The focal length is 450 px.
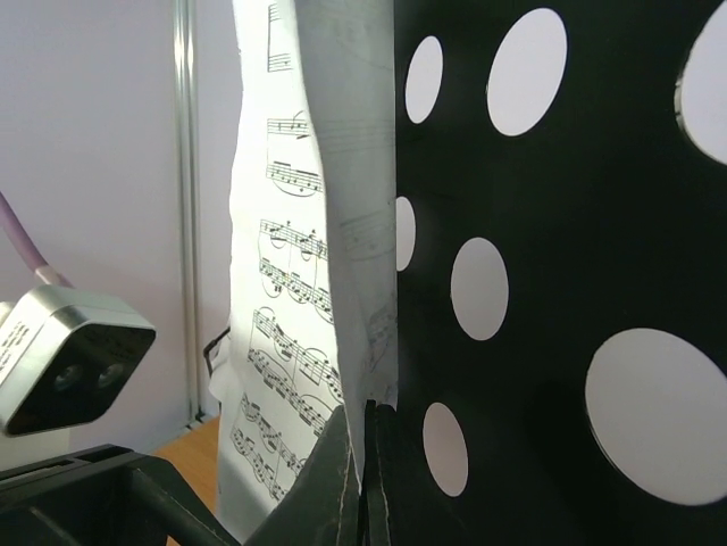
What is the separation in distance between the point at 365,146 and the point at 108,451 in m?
0.176

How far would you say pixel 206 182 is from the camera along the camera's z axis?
872mm

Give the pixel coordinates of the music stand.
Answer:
(568, 205)

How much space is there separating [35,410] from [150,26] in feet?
2.649

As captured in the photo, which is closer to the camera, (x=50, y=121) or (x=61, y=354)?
(x=61, y=354)

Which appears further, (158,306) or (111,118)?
(158,306)

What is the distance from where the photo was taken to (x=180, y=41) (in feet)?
2.612

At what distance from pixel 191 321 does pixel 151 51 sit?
524 mm

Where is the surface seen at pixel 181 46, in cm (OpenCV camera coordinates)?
(-32.3, -40.3, 79.9)

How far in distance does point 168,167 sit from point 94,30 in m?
0.244

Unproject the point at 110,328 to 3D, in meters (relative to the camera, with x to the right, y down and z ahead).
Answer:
(-0.083, 0.019, 0.148)

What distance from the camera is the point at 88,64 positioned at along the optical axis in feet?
2.261

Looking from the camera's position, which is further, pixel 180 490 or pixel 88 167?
pixel 88 167

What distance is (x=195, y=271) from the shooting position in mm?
932

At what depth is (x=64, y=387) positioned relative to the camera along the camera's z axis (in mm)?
146

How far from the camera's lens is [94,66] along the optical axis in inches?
27.46

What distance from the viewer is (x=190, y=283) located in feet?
3.065

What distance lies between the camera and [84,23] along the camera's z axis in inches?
26.51
